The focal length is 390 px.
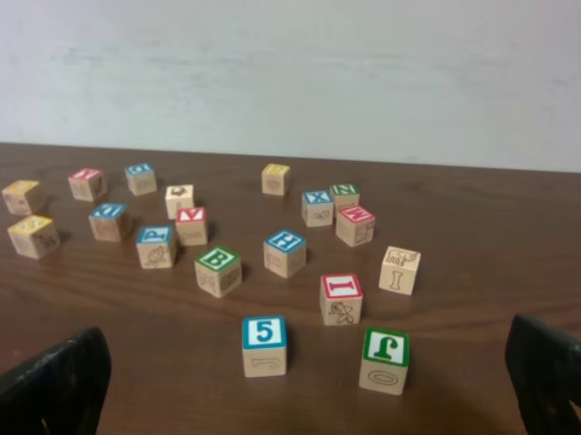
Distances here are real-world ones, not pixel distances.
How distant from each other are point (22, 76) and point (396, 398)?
27.25 inches

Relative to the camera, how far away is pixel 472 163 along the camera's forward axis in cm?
58.6

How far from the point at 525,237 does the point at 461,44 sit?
0.866ft

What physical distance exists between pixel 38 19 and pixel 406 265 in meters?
0.611

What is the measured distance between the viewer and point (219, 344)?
0.307 meters

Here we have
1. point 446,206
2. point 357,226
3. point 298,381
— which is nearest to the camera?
point 298,381

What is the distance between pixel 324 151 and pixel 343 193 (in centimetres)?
17.6

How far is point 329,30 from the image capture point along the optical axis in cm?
52.0

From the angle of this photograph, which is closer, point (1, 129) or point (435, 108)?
point (435, 108)

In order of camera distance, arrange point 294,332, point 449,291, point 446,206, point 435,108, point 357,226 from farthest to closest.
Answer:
point 435,108 > point 446,206 > point 357,226 > point 449,291 > point 294,332

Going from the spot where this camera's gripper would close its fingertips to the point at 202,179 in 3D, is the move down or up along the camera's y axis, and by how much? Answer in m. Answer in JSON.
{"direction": "up", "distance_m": 0.088}

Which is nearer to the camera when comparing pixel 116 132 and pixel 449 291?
pixel 449 291

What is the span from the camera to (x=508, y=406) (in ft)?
0.852

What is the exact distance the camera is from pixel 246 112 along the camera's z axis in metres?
0.594

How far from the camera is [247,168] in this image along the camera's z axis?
1.916ft

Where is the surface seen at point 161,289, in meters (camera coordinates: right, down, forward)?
(-0.118, 0.066, 0.361)

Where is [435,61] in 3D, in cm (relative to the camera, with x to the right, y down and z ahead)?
(19.5, -21.1, 52.1)

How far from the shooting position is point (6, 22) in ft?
1.882

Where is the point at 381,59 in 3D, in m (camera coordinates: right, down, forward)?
(0.125, -0.215, 0.530)

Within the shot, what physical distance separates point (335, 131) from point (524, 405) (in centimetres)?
53.1

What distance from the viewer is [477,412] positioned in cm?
25.7

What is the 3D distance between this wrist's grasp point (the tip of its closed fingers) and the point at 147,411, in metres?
0.213

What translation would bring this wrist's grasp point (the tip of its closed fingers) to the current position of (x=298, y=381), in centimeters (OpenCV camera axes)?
(0.4, 8.2, 18.4)

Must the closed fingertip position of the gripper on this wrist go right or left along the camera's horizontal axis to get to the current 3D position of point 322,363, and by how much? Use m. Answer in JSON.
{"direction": "right", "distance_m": 0.022}

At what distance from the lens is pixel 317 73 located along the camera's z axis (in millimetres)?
551

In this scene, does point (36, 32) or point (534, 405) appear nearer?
point (534, 405)

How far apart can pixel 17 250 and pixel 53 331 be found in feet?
0.436
